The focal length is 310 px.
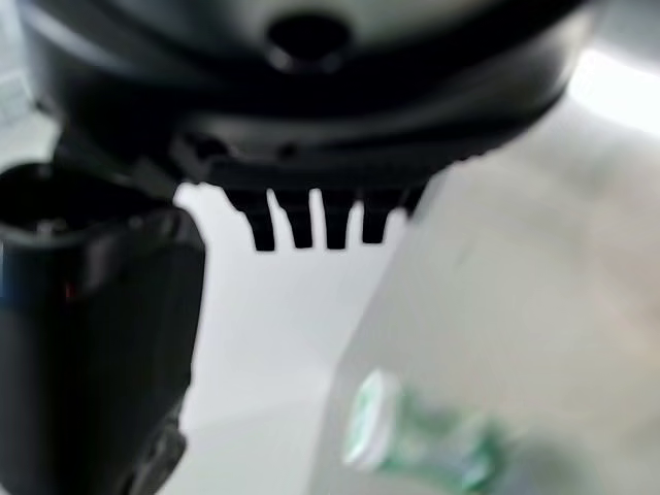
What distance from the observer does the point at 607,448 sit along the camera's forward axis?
0.126 metres

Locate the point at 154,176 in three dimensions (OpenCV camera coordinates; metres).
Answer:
(-0.036, -0.017, 0.064)

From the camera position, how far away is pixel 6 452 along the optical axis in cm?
5.5

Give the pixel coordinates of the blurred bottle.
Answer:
[411,438]

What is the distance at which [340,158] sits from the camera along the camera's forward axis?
6.3 centimetres

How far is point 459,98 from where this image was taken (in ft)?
0.171

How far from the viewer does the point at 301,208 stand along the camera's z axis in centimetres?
12.5

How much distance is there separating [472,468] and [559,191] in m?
0.184

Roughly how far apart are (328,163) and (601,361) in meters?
0.161

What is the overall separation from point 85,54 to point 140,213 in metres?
0.027

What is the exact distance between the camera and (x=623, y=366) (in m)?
0.132

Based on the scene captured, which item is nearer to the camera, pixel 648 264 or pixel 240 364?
pixel 648 264

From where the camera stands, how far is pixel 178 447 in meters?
0.094

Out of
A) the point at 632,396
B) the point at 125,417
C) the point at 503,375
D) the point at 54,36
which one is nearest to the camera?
the point at 54,36

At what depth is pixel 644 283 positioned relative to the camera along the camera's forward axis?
13.5 cm

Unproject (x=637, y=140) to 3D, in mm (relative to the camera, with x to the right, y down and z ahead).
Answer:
(160, -61, 159)

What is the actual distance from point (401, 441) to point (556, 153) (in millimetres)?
225

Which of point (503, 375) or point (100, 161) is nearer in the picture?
point (100, 161)
